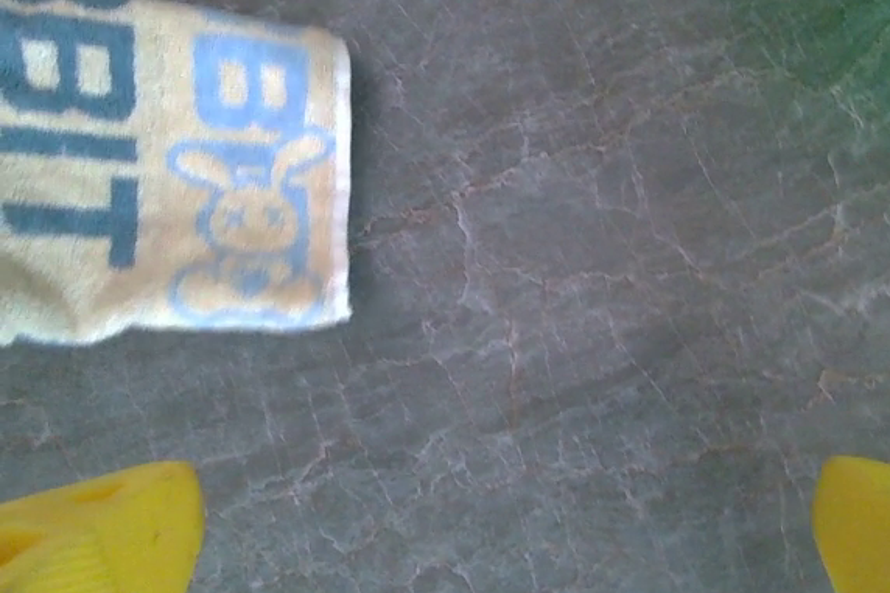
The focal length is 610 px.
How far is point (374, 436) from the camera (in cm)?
23.8
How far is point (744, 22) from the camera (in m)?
0.23
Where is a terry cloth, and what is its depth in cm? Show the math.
Position in the image: (175, 136)
Opposite edges: (175, 5), (175, 327)
Size in the image = 327 - 5 = 322 px
Real size ≈ 11.8 cm
Distance = focal length * real size / size in the image = 610 * 11.8 / 322 = 22.4 cm
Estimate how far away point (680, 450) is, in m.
0.21
